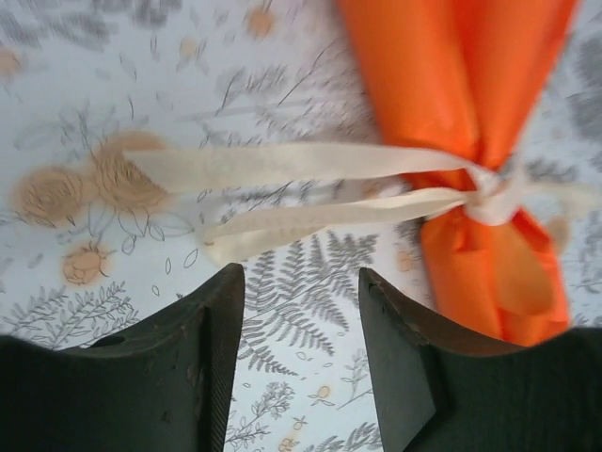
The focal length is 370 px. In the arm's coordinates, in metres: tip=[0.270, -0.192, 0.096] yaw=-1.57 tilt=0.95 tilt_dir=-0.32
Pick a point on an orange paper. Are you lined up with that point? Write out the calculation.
Orange paper: pixel (454, 70)
Where the gripper would land if it went straight down: (245, 257)
Gap right in the picture ≈ 0.112 m
Gap up in the picture ≈ 0.113 m
Picture right, in the arm's axes = (cos(yaw), sin(yaw)) = (cos(-1.57), sin(-1.57)) = (0.001, -1.000)
Picture up, in the arm's axes = (-sin(yaw), cos(yaw)) = (1.000, 0.001)
Move = gap right × picture right + gap up × picture up = 0.112 × (0.001, -1.000) + 0.113 × (1.000, 0.001) = (0.113, -0.112) m
Goal = tip + move = (0.270, -0.192) + (0.113, -0.112) = (0.383, -0.304) m
Distance to move = √(0.113² + (-0.112)²) = 0.159 m
Lined up (within 0.02 m)? 0.159 ≥ 0.02, so no
